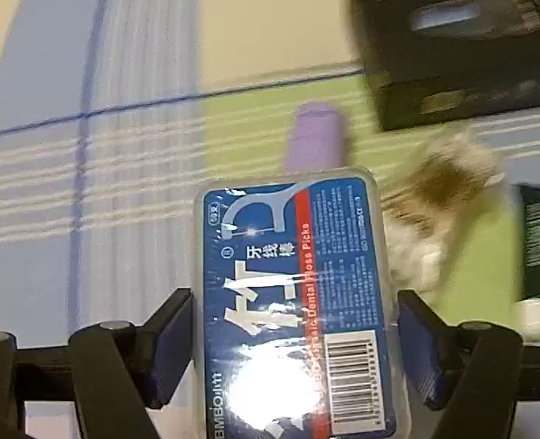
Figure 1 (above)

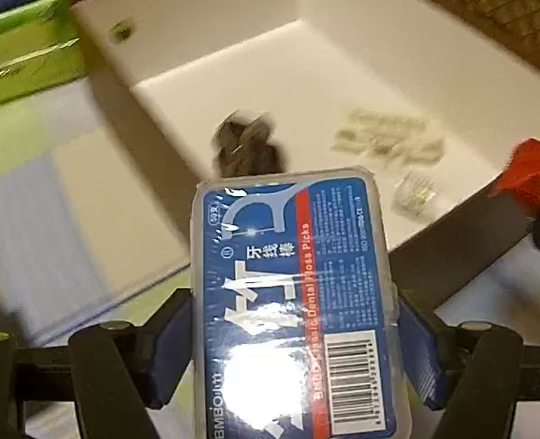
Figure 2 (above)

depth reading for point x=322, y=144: 457 mm.
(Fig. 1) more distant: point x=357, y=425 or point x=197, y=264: Point x=197, y=264.
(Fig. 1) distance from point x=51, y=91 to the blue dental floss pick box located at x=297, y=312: 260 mm.
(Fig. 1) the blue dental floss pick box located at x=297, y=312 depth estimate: 141 mm.
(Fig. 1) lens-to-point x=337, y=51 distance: 320 mm.
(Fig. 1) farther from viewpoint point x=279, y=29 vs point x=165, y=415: Point x=279, y=29.
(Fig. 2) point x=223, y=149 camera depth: 392 mm.
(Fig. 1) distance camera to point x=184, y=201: 283 mm.
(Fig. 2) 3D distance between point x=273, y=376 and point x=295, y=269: 29 mm.
